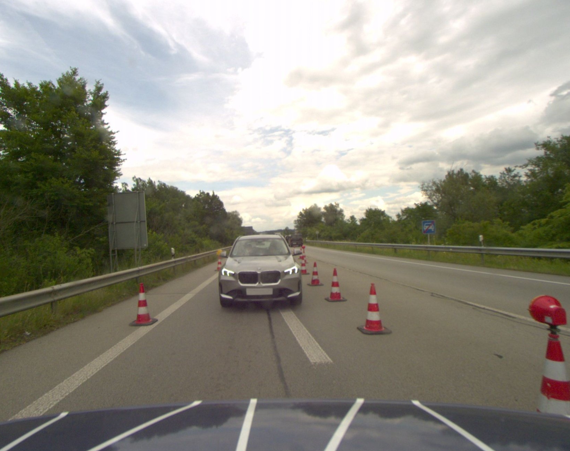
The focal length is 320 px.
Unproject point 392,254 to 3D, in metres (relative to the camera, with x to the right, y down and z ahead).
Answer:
(6.96, 1.99, 21.87)

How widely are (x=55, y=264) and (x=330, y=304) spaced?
811cm

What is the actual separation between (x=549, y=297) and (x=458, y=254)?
10.9 m

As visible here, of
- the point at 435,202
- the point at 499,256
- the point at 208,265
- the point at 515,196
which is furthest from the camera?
the point at 515,196

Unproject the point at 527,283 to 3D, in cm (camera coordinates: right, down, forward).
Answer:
(708, 175, 1010)

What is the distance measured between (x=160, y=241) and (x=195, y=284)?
8958 mm

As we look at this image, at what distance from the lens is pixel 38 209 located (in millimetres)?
11251

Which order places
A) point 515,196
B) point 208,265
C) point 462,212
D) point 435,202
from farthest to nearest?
point 515,196 → point 435,202 → point 462,212 → point 208,265

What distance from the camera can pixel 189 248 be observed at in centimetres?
2271

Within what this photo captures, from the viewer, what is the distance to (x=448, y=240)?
24.9 metres

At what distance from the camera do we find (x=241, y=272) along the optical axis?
20.7 feet

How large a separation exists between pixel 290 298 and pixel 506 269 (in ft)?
35.0

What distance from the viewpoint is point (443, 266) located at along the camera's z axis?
15.2 m

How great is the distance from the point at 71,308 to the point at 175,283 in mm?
5215

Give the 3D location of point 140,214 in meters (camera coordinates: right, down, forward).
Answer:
(-6.20, -0.47, 12.78)

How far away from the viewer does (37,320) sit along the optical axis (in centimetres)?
530

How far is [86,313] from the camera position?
6.51 meters

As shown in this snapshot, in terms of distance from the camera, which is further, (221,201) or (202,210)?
(221,201)

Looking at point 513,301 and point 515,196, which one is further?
point 515,196

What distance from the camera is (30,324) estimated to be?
535 cm

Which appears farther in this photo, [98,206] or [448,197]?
[448,197]

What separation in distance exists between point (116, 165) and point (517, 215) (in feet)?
247

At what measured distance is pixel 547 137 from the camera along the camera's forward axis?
7040 cm
